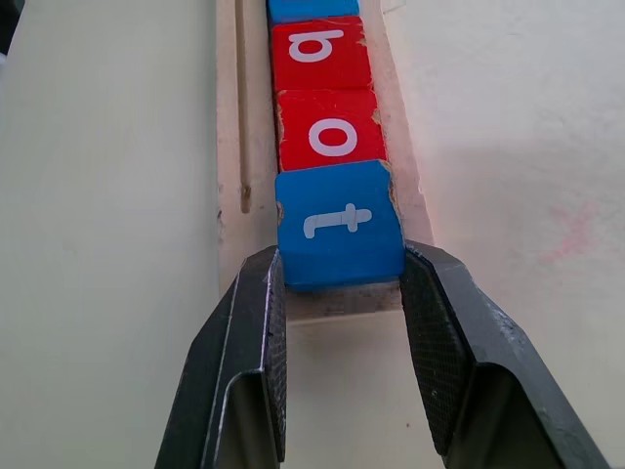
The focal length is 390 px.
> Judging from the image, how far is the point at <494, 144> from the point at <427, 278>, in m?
about 0.072 metres
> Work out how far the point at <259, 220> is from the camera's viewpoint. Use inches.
about 4.4 inches
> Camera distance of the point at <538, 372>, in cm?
about 5.6 centimetres
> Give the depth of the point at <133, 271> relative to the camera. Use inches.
about 4.5 inches
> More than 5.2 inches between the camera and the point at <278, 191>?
no
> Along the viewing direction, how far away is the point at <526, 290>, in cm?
about 10.8 centimetres
